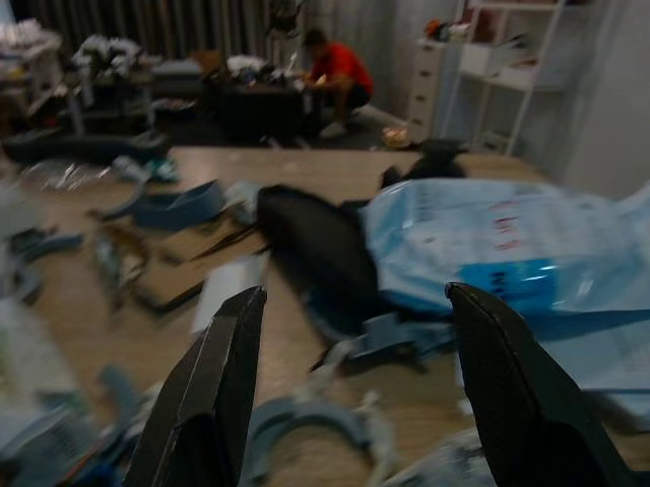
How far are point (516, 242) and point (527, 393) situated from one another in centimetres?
23.9

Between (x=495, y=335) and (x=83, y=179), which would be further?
(x=83, y=179)

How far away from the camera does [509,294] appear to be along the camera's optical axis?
10.16 inches

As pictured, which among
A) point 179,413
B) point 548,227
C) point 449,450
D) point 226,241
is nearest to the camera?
point 179,413

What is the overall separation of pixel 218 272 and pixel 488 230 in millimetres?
202

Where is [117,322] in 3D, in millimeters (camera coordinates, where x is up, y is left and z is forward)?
(-61, 149, 297)

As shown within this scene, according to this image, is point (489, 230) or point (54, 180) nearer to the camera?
point (489, 230)

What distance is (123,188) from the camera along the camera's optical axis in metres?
0.496

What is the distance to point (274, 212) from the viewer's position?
37.4 cm

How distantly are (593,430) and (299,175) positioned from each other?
1.707 ft

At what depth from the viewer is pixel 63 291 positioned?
0.325 meters

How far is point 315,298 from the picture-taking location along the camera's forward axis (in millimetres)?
312

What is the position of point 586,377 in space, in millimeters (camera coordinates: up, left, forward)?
(-82, -153, 242)

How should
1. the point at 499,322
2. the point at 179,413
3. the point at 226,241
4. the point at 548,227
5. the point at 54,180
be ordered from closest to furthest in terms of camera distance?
the point at 179,413, the point at 499,322, the point at 548,227, the point at 226,241, the point at 54,180

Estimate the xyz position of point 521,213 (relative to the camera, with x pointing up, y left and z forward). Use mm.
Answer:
(17, -146, 307)

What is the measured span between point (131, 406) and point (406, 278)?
0.179 metres

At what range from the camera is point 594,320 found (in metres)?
0.260

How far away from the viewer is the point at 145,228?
405 mm

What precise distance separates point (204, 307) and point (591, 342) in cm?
24.5

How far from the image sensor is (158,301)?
0.299 m

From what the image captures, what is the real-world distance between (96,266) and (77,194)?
0.164 m

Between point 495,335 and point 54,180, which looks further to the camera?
point 54,180

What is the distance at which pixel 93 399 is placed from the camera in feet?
0.788
